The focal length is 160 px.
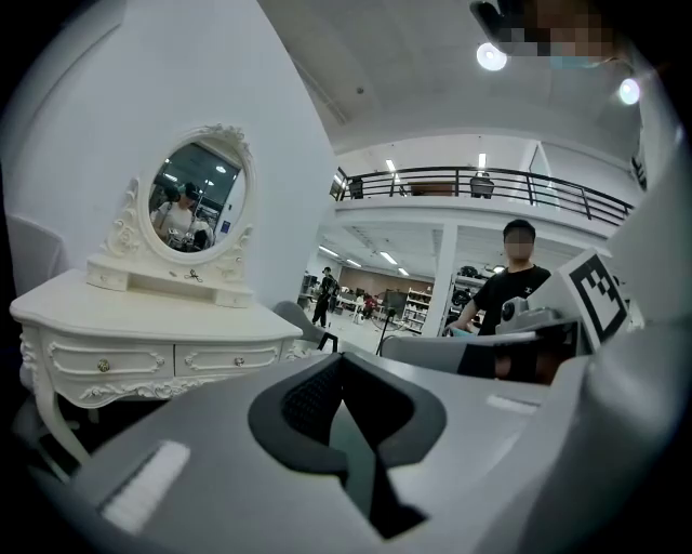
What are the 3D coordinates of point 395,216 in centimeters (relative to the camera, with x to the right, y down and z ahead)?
(96.3, -111.3, 293.1)

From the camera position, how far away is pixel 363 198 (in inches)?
132.60

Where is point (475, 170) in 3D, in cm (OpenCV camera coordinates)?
(250.0, -201.2, 230.6)

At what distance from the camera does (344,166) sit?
4296 mm

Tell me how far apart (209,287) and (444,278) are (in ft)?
8.82

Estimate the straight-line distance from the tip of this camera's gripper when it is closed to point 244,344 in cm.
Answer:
52.9

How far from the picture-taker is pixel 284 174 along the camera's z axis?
90.6 cm

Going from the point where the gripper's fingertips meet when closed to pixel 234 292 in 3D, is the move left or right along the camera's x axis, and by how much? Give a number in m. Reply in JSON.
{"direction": "left", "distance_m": 0.521}

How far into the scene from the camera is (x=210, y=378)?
0.38 metres

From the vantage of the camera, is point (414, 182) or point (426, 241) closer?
point (414, 182)

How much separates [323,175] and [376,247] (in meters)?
3.53

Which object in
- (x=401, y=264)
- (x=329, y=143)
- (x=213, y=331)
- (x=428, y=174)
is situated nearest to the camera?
(x=213, y=331)

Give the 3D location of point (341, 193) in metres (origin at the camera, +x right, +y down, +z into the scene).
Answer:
(-0.080, -1.963, 3.648)

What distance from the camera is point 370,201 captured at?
319.6 cm

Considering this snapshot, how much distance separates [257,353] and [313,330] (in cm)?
72.2

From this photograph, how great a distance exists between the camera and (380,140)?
10.767 feet

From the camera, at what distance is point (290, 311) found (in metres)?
1.10

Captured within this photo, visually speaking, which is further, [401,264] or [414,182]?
[401,264]

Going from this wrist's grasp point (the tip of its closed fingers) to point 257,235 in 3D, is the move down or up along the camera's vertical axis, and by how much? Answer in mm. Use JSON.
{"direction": "up", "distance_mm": 285}

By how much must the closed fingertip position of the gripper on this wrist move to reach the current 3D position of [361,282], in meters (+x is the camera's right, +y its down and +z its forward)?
(0.559, 0.197, 5.245)

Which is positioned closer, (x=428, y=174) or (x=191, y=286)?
(x=191, y=286)

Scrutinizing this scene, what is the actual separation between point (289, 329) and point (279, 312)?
0.38 meters

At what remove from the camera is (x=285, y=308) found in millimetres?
1074

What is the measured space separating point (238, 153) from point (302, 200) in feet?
1.70

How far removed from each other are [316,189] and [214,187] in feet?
2.40

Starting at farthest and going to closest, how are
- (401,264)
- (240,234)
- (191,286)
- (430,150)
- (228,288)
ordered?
(401,264), (430,150), (240,234), (228,288), (191,286)

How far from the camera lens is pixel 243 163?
0.67m
